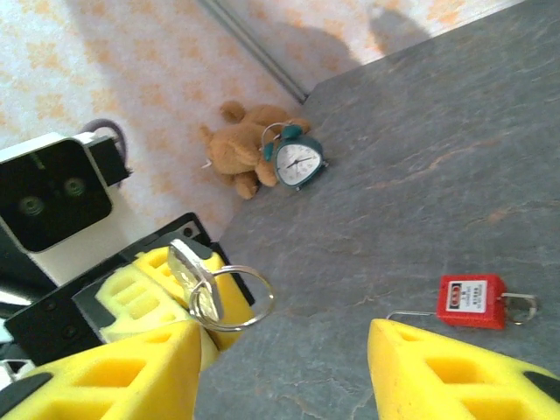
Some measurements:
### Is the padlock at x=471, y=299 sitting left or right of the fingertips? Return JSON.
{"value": "right"}

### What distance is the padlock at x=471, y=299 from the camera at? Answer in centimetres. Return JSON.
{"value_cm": 27.0}

